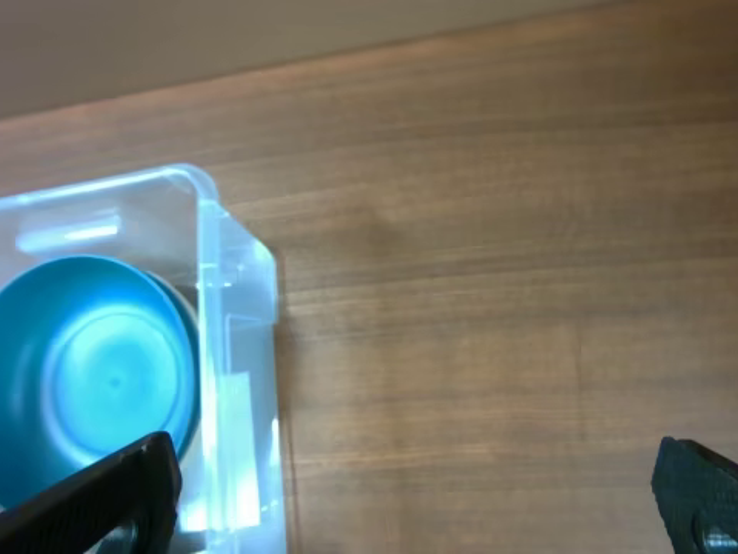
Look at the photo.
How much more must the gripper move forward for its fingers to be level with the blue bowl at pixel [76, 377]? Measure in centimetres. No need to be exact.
27 centimetres in the pointing direction.
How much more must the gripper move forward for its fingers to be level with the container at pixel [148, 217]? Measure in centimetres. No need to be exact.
28 centimetres in the pointing direction.
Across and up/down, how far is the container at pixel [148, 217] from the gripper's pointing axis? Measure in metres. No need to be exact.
Move the gripper 0.21 metres left and 0.04 metres down.
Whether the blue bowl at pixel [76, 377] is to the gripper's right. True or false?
false
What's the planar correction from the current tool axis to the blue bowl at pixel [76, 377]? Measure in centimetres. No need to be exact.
It's 30 centimetres left and 18 centimetres down.
